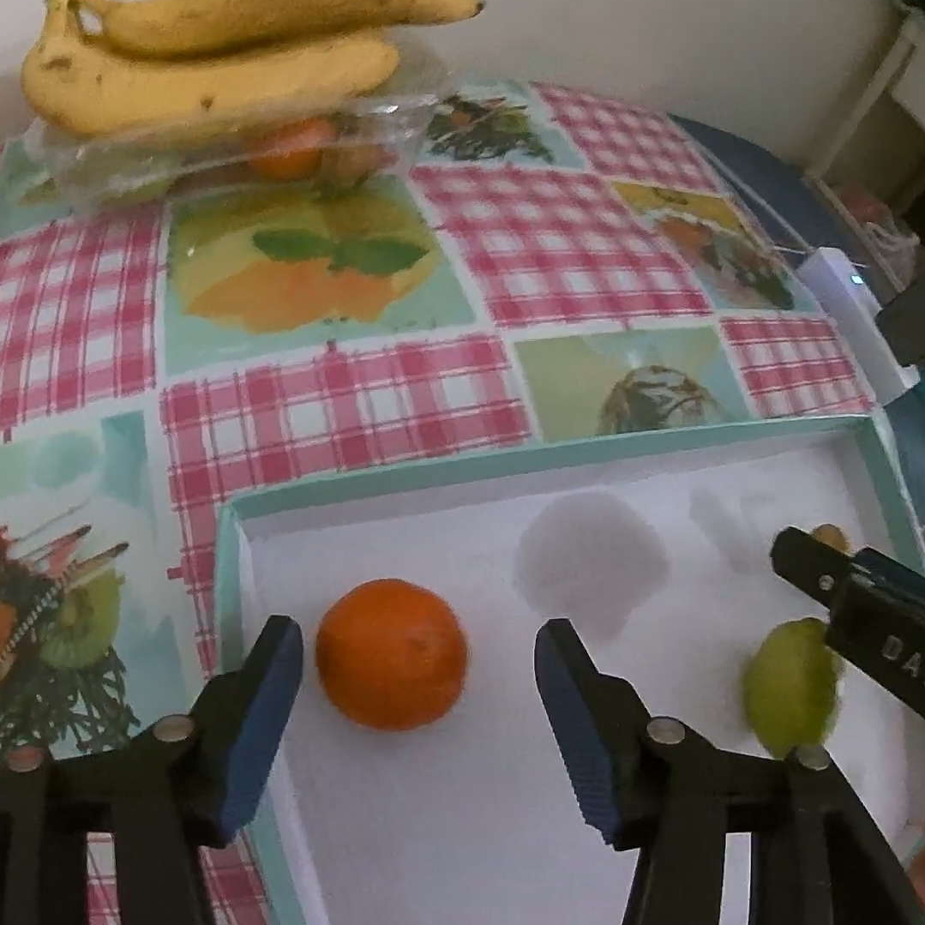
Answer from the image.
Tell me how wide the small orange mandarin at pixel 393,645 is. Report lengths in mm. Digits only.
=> 36
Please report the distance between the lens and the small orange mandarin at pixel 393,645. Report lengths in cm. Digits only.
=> 12
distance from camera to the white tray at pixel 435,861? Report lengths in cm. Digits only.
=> 12
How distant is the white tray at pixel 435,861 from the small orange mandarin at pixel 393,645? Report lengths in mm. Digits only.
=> 73
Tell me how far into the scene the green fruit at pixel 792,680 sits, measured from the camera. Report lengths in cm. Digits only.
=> 13
